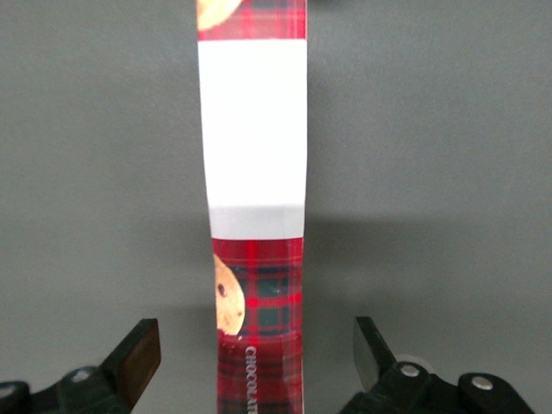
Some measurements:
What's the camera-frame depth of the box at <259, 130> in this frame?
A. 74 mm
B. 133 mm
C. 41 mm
B.
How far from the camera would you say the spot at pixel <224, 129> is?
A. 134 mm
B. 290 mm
A.
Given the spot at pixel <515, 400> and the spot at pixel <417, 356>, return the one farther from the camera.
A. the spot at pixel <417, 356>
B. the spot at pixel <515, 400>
A.
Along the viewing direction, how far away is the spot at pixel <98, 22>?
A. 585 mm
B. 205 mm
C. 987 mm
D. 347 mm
B.
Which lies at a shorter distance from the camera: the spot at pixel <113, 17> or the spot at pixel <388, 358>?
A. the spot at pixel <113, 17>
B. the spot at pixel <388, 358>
B.
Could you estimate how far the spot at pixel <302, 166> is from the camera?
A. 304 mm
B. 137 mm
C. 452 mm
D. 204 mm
B.
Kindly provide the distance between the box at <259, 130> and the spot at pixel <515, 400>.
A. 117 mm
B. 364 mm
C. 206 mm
A.
